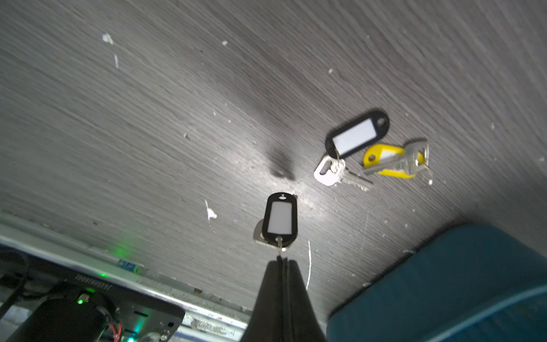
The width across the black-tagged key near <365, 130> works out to 0.021 metres.
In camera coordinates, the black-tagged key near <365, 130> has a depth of 0.140 metres.
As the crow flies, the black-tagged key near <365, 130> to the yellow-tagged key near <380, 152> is 0.023 metres.
